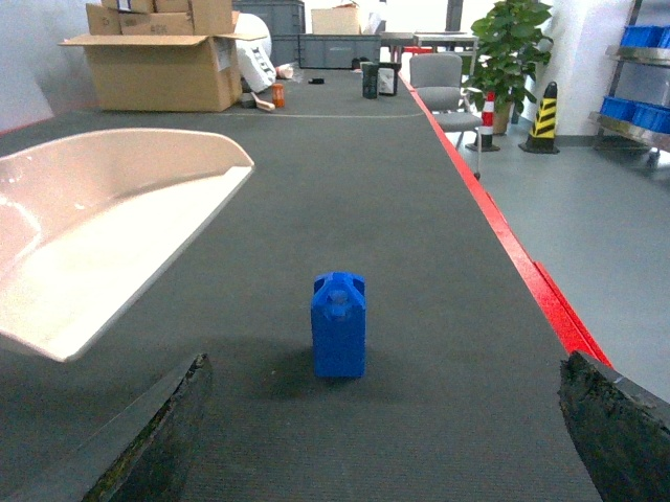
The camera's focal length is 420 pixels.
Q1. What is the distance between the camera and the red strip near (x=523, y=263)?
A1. Its depth is about 565 millimetres.

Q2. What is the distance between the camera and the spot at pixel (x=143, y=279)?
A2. Its depth is about 298 millimetres.

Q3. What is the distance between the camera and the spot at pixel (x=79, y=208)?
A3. Its depth is about 409 millimetres.

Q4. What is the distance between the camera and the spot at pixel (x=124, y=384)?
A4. Its depth is about 373 millimetres.

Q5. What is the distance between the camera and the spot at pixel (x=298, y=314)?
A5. Its depth is about 465 millimetres.

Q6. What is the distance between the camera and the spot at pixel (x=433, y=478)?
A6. Its depth is about 296 millimetres.

